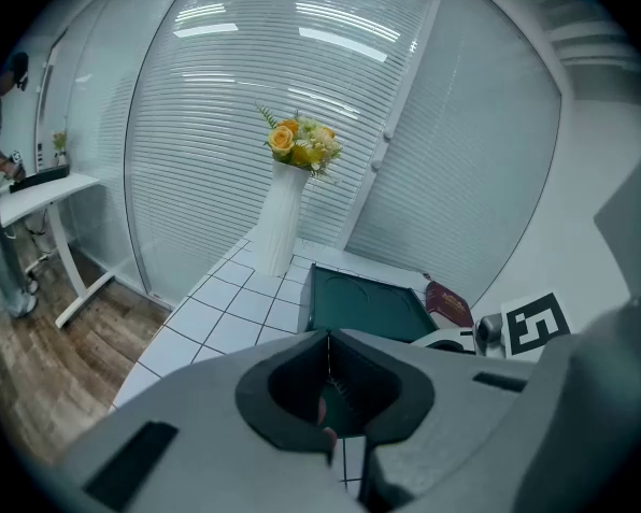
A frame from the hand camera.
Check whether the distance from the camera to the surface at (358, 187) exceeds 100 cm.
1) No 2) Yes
1

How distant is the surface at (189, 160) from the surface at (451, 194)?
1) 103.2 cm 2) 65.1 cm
1

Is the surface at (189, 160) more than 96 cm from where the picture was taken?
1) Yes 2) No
2

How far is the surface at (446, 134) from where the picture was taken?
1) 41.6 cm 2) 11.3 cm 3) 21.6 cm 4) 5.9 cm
1

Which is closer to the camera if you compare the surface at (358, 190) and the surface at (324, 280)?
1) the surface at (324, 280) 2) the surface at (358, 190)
1

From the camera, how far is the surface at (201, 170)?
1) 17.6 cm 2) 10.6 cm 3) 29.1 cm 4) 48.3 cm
4

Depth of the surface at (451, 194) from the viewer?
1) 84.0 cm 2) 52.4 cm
2

